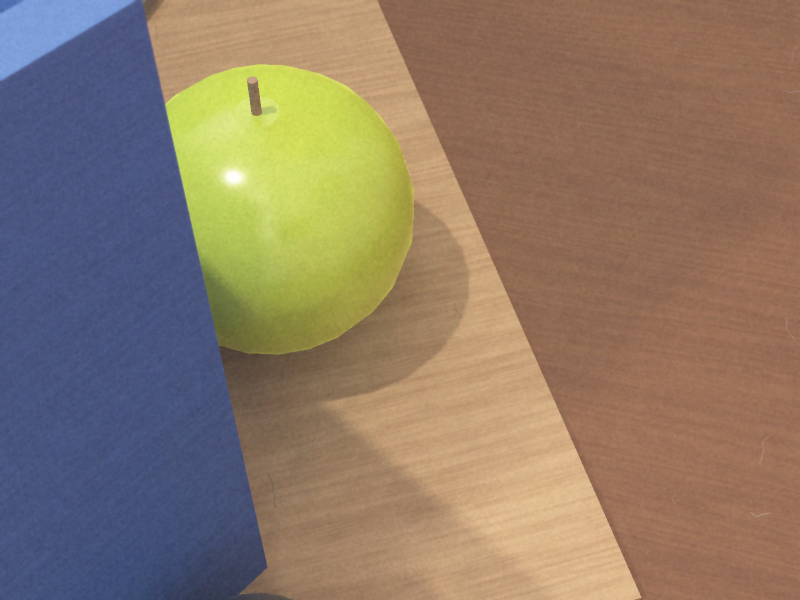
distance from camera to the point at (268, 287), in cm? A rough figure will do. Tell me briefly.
Looks like 27 cm.
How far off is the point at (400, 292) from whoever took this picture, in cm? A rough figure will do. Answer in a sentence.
It's about 33 cm away.
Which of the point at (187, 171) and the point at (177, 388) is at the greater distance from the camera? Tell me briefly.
Probably the point at (187, 171).
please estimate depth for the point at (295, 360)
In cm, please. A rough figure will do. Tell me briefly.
Approximately 31 cm.
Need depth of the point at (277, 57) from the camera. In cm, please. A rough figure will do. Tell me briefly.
Approximately 39 cm.
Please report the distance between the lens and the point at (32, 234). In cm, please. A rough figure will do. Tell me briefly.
15 cm or so.
